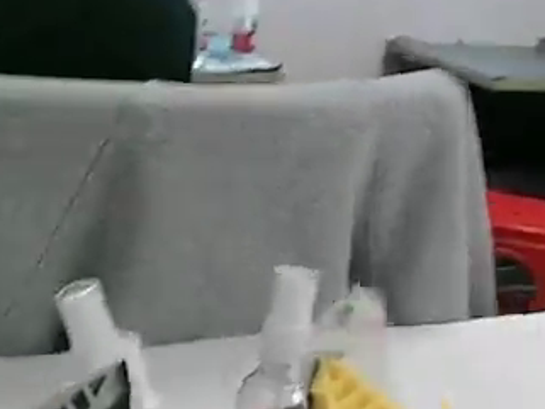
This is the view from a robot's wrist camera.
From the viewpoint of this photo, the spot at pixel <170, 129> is 0.515 meters away.
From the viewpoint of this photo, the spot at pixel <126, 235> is 0.550 meters away.
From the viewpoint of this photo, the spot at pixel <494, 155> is 2.458 meters away.
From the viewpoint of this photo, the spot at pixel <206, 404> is 0.528 meters away.
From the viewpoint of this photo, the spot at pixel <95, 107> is 0.516 meters away.
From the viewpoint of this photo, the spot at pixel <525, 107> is 2.422 meters away.
